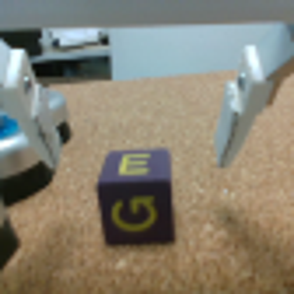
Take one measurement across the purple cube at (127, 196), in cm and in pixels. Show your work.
True size ≈ 3.2 cm
Edge pixels: (99, 198), (169, 195)
Size in the image = √((169 - 99)² + (198 - 195)²) = 70 px
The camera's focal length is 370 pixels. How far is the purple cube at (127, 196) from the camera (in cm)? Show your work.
Depth = focal length · true size / size in the image = 370 · 3.2 / 70 = 16.9 cm
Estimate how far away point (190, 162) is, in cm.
26.0
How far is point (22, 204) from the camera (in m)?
0.225
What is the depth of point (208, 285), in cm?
15.4
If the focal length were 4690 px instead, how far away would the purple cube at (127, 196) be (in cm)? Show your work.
Depth = focal length · true size / size in the image = 4690 · 3.2 / 70 = 214.4 cm
